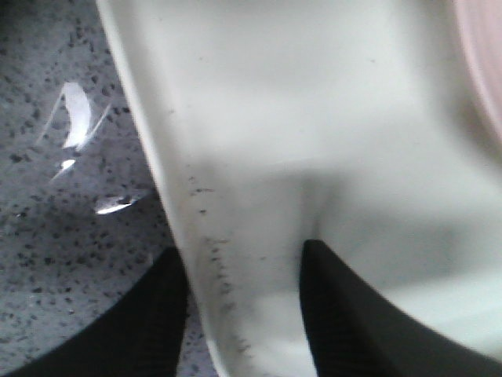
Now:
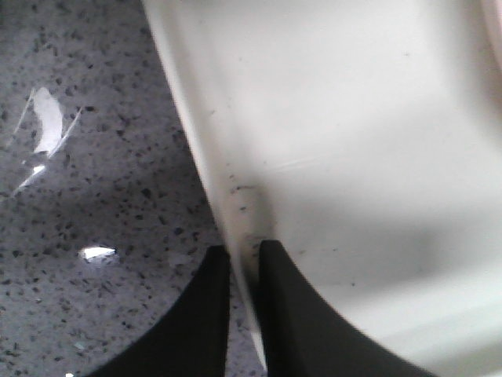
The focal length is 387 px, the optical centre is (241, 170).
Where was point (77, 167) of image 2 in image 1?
[113, 172]
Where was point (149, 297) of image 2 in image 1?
hidden
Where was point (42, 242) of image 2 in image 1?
[76, 250]
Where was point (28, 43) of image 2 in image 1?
[63, 37]
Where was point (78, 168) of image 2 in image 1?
[114, 173]
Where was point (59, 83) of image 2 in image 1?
[95, 82]
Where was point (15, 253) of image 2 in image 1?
[47, 260]
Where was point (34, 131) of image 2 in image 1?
[68, 133]
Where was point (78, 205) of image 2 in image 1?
[114, 213]
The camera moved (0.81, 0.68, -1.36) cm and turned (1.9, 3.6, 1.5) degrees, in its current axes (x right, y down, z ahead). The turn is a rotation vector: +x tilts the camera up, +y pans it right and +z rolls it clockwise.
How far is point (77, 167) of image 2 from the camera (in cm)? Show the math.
Same point in image 1: (113, 172)
Lens distortion: small
With the camera's turn undone = (113, 172) rotated by (-1.9, -3.6, -1.5) degrees = (86, 189)
Disparity in y = 189 - 167 = 22 px
Pixels from centre = 189 - 170 = 19 px
Depth = (focal length × move down - pixels from centre × move ahead) / disparity = (387 × 0.68 - 19 × (-1.36)) / 22 = (263.16 - (-25.84)) / 22 = 289 / 22 = 13.1 cm
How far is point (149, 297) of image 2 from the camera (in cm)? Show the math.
Same point in image 1: hidden, so can't triangulate
Depth by eye ≈ 14.4 cm
